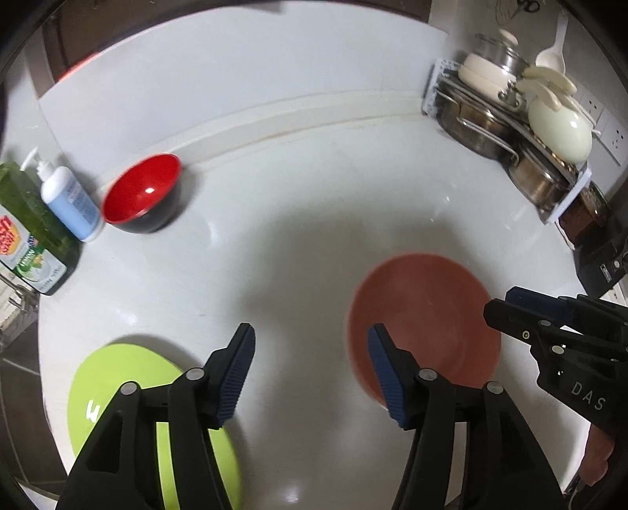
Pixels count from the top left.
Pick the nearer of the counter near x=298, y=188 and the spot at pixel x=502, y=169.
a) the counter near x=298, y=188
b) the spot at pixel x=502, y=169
a)
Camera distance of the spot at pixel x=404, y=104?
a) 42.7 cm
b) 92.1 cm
a)
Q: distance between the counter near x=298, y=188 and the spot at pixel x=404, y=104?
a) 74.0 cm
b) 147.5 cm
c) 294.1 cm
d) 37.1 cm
d)
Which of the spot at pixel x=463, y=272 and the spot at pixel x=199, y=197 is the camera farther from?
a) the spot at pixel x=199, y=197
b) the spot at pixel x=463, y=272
a)
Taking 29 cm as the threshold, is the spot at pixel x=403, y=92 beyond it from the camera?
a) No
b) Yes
b)
